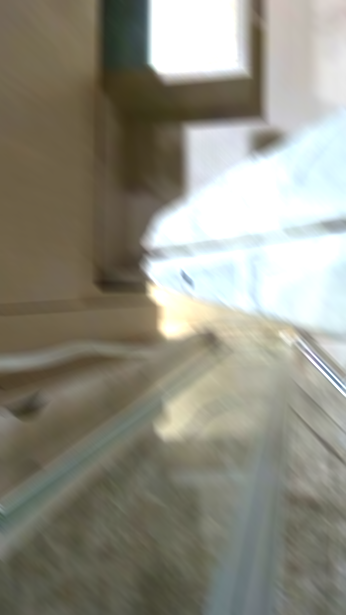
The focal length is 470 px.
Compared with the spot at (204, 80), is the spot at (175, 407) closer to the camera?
yes
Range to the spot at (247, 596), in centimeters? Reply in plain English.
The spot at (247, 596) sits about 17.8 centimetres away.
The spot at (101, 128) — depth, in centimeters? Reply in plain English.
Around 58.6 centimetres.
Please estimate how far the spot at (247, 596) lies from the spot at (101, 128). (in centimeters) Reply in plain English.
Somewhere around 53.9 centimetres.
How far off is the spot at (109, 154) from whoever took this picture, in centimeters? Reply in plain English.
Its depth is about 61.3 centimetres.
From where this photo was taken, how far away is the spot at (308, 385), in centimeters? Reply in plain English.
83.4 centimetres.
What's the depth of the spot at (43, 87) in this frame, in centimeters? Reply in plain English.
40.3 centimetres, roughly.
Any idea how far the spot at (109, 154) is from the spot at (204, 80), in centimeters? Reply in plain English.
About 15.1 centimetres.
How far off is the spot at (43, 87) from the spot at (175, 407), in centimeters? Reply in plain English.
It comes to 30.8 centimetres.
